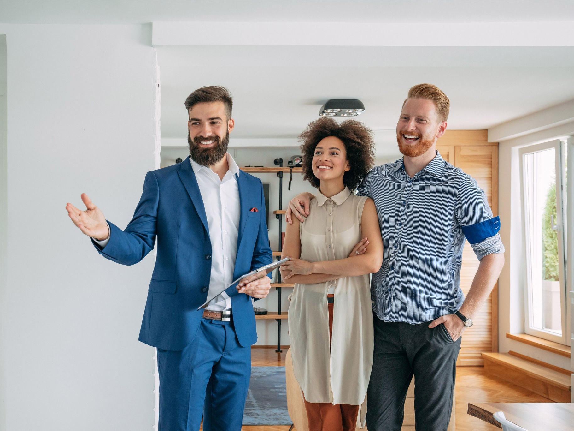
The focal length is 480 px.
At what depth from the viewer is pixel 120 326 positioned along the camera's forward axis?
2.89 m

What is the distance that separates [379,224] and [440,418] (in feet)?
2.49

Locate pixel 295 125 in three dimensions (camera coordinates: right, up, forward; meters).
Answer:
(0.10, 1.10, 5.88)

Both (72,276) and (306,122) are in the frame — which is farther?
(306,122)

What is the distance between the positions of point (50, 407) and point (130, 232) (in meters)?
1.80

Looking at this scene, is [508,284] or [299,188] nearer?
[508,284]

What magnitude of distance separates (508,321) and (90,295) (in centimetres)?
490

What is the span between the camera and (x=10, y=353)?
112 inches

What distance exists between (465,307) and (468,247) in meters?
4.53

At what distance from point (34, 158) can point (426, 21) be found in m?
2.53

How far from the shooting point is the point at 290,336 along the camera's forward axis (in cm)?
192

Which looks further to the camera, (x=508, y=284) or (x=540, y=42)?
(x=508, y=284)

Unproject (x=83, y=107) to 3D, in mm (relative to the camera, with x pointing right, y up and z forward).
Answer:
(-1237, 655, 2928)

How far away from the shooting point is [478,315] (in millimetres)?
5875

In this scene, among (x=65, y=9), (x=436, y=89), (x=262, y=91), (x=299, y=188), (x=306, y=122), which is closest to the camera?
(x=436, y=89)

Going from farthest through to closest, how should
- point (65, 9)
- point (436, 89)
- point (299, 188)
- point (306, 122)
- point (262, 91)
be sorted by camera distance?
point (299, 188) → point (306, 122) → point (262, 91) → point (65, 9) → point (436, 89)

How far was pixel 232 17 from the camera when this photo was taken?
288 centimetres

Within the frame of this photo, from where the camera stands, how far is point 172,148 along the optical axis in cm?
718

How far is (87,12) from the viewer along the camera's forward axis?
9.13 feet

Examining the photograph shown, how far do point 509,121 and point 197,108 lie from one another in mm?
4813

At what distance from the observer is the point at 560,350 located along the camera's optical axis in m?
4.91

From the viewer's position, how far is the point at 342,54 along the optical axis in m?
3.10

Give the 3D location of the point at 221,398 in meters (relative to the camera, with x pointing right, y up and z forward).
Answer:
(-0.24, -0.68, 1.80)
